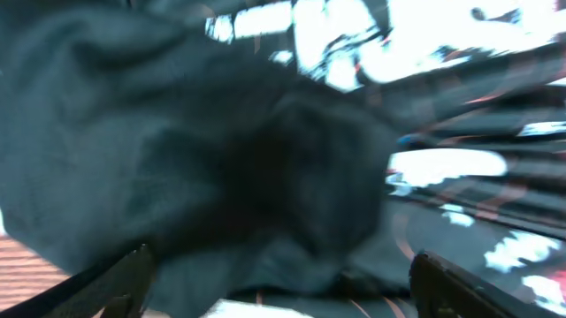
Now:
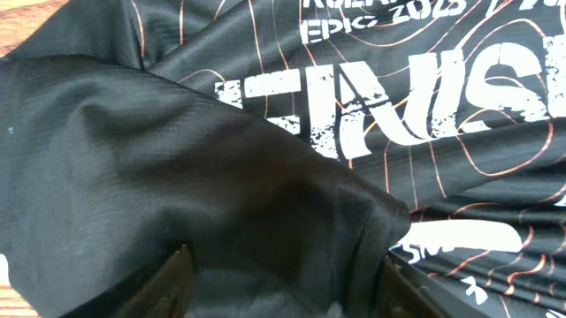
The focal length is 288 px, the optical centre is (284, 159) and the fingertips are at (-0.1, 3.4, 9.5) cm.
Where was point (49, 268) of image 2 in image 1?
[45, 211]
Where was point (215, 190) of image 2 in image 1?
[207, 118]
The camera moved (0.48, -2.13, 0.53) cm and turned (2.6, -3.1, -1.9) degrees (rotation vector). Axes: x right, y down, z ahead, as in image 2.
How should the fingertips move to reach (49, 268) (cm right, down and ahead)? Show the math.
Same point in image 1: (45, 211)
Lens distortion: small
Corrected for the turn = (45, 211) rotated by (-2.6, 3.1, 1.9) degrees = (67, 215)
Parallax in y = 215 − 268 = -53 px
Pixels from centre = 215 − 159 = 56 px
Depth = (focal length × move down − pixels from centre × move ahead) / parallax = (288 × (-2.13) − 56 × 0.53) / (-53) = (-613.44 − 29.68) / (-53) = -643.12 / (-53) = 12.1 cm
Right of the camera ≈ -10.0 cm
Down from the camera ≈ 4.7 cm
From the fingertips = (right, down, depth) − fingertips = (-10.0, 4.7, 12.1) − (-0.1, 3.4, 9.5) = (-9.9, 1.3, 2.6) cm
Would the fingertips close on that exact spot? no
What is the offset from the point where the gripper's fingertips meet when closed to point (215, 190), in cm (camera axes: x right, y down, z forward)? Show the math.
Same point in image 1: (207, 118)
Lens distortion: small
Corrected for the turn = (207, 118) rotated by (-2.6, 3.1, 1.9) degrees = (225, 129)
Parallax in y = 129 − 190 = -61 px
Pixels from centre = 129 − 159 = -30 px
Depth = (focal length × move down − pixels from centre × move ahead) / parallax = (288 × (-2.13) − (-30) × 0.53) / (-61) = (-613.44 − (-15.9)) / (-61) = -597.54 / (-61) = 9.8 cm
Right of the camera = (x − centre x) × depth / focal length = (215 − 284) × 9.8 / 288 = -2.3 cm
Down from the camera = (y − centre y) × depth / focal length = (190 − 159) × 9.8 / 288 = 1.1 cm
From the fingertips = (right, down, depth) − fingertips = (-2.3, 1.1, 9.8) − (-0.1, 3.4, 9.5) = (-2.2, -2.3, 0.3) cm
Would the fingertips close on that exact spot? no
